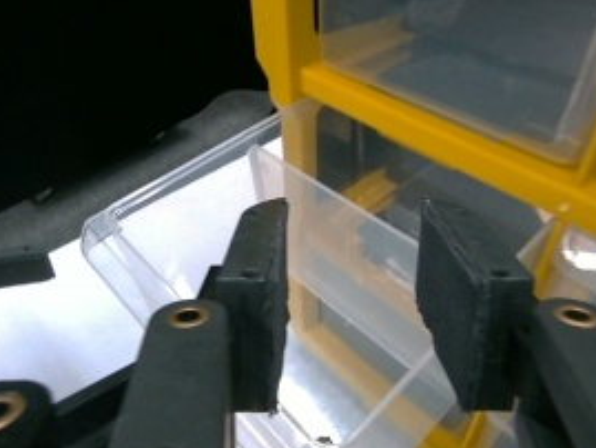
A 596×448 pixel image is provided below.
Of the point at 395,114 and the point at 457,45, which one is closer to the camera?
the point at 457,45

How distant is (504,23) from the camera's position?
0.14 metres

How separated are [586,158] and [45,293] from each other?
399 millimetres

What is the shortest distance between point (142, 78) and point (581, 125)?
1.29m

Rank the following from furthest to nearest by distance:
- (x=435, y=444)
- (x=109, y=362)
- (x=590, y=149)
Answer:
(x=109, y=362) → (x=435, y=444) → (x=590, y=149)

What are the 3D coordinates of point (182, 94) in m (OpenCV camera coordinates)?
(-0.331, -0.374, 1.385)

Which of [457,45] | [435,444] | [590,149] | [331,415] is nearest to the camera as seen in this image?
[590,149]

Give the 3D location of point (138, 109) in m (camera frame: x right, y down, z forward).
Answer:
(-0.432, -0.310, 1.309)

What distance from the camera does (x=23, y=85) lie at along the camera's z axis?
1071mm

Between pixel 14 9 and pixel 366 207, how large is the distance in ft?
3.48

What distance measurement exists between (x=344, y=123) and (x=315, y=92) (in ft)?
0.08

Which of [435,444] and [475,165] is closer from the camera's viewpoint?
[475,165]

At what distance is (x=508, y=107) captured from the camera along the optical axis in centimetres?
14.9

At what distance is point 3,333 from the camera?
37.2 centimetres

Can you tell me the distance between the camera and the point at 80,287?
0.40m

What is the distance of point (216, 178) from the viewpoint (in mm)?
195

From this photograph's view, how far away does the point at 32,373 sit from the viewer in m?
0.34

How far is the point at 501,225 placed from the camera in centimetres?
17.3

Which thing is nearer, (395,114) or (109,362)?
(395,114)

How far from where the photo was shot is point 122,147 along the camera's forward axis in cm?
133.9

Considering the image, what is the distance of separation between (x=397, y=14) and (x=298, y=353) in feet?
0.82

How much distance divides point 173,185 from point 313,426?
19.8cm

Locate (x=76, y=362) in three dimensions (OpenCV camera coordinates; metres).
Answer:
(-0.158, 0.099, 0.351)
